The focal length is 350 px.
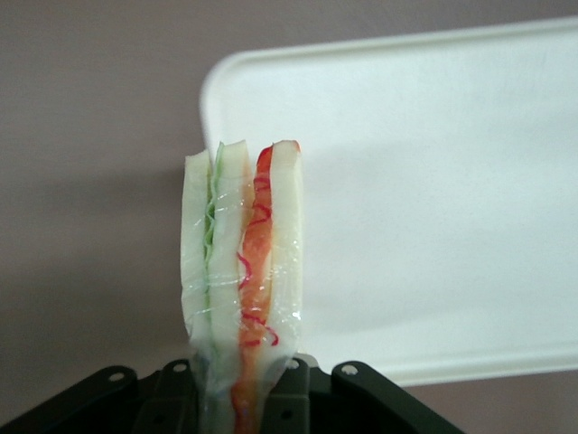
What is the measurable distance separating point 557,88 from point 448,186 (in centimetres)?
10.0

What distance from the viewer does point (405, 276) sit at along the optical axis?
280 millimetres

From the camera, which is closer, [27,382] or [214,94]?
[214,94]

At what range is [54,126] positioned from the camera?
9.80 inches

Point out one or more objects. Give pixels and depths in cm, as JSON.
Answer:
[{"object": "tray", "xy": [424, 199], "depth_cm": 26.5}]

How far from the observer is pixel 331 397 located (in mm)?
108

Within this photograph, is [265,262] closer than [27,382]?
Yes

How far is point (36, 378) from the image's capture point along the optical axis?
0.301m

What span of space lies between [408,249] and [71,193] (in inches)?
10.27

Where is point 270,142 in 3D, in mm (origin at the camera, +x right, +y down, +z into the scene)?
(-15, -57, 252)

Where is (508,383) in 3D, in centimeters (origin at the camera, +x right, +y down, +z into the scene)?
(19.4, 14.4, 31.0)

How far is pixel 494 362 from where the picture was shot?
302mm

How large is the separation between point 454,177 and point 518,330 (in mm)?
148

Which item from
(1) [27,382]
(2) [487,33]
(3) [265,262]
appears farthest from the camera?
(1) [27,382]

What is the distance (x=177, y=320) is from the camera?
0.949 feet

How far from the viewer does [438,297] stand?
0.937 ft

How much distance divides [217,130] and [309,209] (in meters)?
0.088

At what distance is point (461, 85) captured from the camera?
0.807ft
